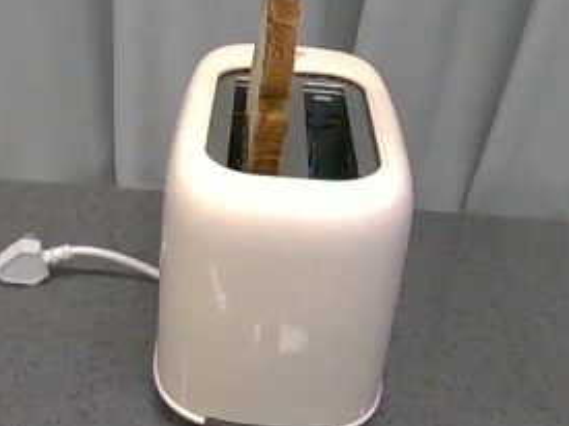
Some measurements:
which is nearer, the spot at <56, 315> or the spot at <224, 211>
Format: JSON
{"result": "spot at <224, 211>"}
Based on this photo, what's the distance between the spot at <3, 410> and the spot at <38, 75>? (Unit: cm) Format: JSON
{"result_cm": 31.4}
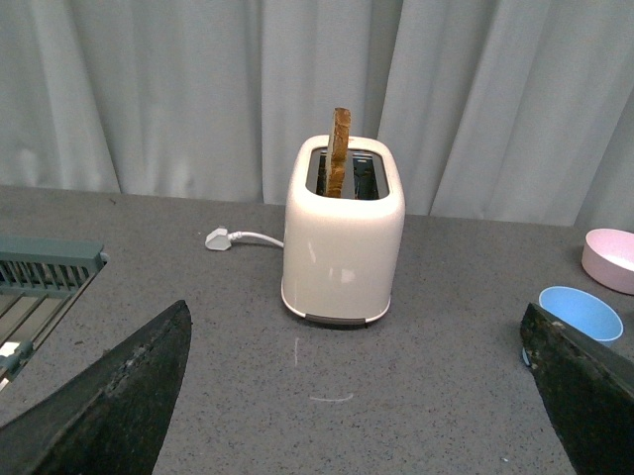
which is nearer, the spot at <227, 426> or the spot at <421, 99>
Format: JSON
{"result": "spot at <227, 426>"}
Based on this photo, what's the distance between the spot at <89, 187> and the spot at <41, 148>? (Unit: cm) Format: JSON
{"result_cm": 10.3}
